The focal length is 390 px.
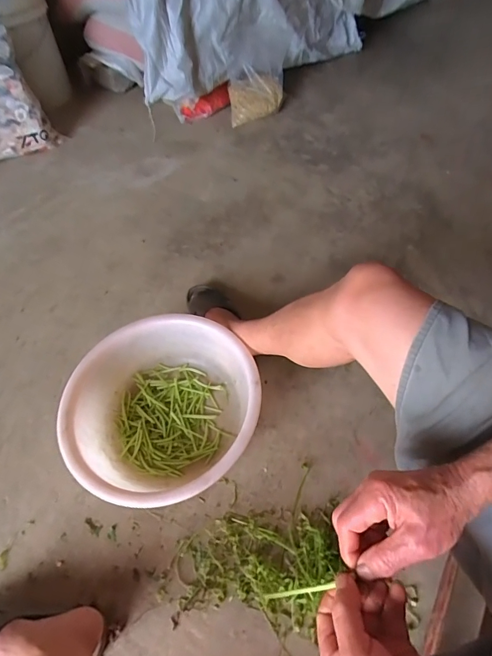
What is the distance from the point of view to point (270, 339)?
0.718 meters

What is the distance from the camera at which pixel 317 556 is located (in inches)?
26.96

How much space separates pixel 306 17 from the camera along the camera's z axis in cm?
197.2

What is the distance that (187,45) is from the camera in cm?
145.6

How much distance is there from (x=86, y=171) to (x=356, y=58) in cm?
180.5

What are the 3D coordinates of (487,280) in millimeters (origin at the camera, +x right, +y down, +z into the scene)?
(623, -124, 990)

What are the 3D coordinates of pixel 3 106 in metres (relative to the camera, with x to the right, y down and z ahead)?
(-0.863, -0.789, 1.385)

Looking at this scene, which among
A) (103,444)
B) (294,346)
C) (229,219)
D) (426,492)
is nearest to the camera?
(426,492)

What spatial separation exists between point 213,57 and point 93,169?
2.325 feet

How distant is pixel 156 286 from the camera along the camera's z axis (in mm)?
1073

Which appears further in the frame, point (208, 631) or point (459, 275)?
point (459, 275)

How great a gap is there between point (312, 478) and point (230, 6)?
5.964ft

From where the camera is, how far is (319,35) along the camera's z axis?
2.089 metres

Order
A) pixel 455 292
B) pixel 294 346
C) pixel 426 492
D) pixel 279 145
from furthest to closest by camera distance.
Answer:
pixel 279 145, pixel 455 292, pixel 294 346, pixel 426 492

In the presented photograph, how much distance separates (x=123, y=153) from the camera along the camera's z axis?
145.9 centimetres

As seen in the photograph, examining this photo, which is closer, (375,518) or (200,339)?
(375,518)

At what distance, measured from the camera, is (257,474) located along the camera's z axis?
778 mm

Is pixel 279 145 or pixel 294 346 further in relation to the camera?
pixel 279 145

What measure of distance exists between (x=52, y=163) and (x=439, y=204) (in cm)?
140.1

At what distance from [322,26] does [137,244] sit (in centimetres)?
184.7

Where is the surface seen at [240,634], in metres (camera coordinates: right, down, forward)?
(-0.009, 0.487, 0.648)

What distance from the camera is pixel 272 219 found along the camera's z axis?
1216mm

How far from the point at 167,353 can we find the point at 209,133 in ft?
3.611
